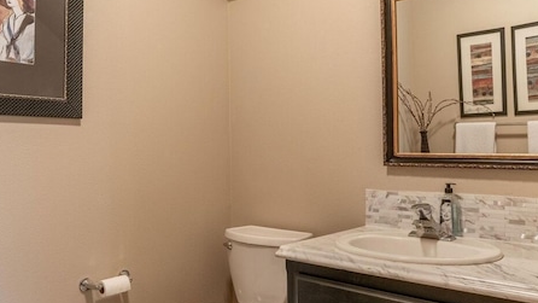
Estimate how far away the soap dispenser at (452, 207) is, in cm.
189.2
